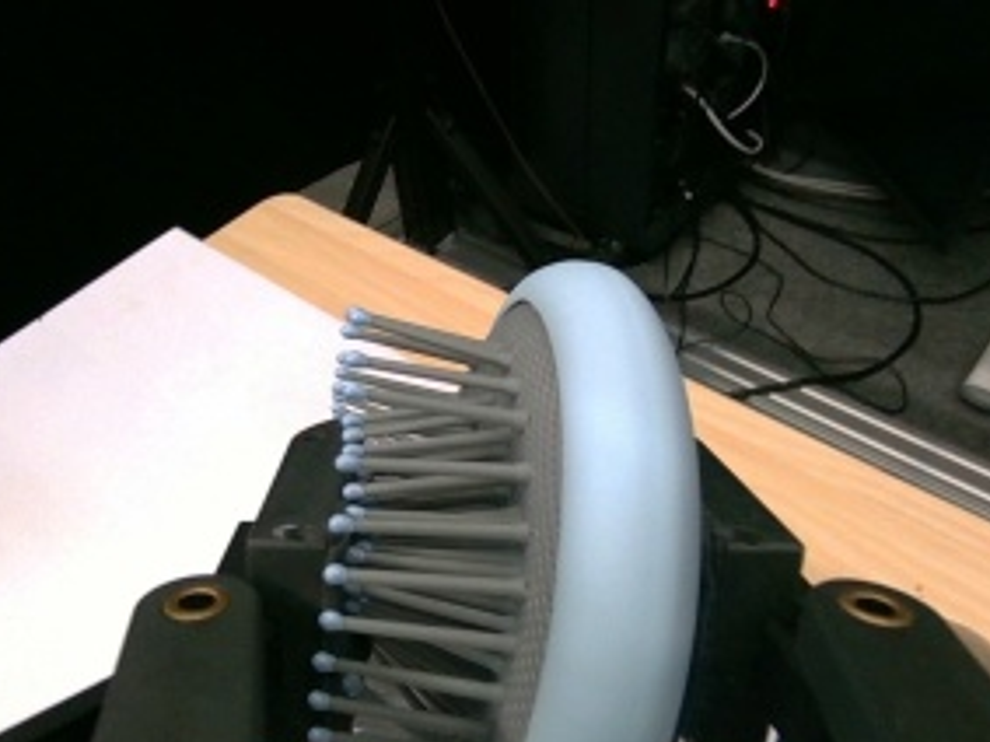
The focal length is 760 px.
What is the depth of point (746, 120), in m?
1.400
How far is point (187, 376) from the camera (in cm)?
47.6
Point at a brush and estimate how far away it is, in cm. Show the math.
Location: (508, 621)
Opposite edges: (334, 534), (694, 584)
Size in pixels = √((694 - 334)² + (584 - 534)²) = 363 px
Actual size ≈ 3.6 cm
Distance = focal length × actual size / size in pixels = 760 × 3.6 / 363 = 7.5 cm
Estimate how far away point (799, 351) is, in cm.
128.8
